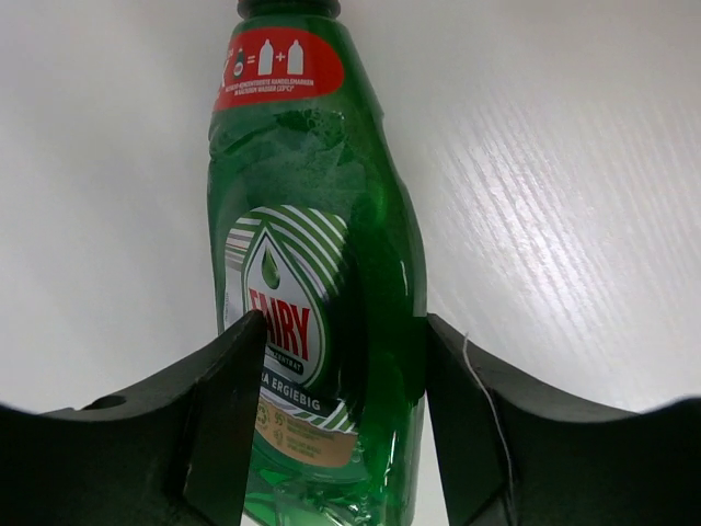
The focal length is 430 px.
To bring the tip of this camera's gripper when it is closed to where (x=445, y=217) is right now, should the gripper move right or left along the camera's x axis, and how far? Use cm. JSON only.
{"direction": "right", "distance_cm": 3.9}

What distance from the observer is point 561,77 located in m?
0.149

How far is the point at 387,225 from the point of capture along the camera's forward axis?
0.394 feet

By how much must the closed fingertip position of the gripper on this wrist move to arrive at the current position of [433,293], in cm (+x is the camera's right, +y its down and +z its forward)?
(3.6, -0.8, 3.0)

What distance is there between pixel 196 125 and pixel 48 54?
6.2cm

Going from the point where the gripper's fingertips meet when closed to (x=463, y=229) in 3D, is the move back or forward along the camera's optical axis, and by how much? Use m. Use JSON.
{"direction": "forward", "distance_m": 0.021}

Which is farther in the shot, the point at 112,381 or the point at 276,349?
the point at 112,381

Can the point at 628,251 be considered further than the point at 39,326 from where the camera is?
No

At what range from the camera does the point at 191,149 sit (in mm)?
169

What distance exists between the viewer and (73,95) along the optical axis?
16.6 centimetres

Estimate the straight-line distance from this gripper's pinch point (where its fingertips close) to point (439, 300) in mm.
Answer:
50

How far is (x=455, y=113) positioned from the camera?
0.513 ft

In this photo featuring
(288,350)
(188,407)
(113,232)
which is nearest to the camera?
(188,407)

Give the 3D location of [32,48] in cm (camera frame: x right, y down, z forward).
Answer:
(-12.3, -8.4, 16.2)

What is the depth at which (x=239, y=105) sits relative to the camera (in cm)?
12.0

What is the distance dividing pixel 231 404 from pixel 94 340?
141 mm

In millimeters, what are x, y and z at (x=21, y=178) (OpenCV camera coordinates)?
(-141, -38, 179)

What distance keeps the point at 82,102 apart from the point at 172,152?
0.131ft

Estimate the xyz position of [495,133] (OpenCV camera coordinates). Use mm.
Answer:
(53, -50, 157)

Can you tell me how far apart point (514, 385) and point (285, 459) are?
8.8 cm

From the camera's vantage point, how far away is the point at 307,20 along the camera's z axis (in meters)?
0.117

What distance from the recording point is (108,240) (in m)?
0.185

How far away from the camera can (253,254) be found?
127 millimetres

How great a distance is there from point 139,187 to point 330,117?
0.102 metres

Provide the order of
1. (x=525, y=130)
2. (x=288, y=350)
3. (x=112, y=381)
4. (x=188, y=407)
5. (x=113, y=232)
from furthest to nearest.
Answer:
(x=112, y=381) > (x=113, y=232) > (x=525, y=130) > (x=288, y=350) > (x=188, y=407)

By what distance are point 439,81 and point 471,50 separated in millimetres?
15

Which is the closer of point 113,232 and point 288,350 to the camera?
point 288,350
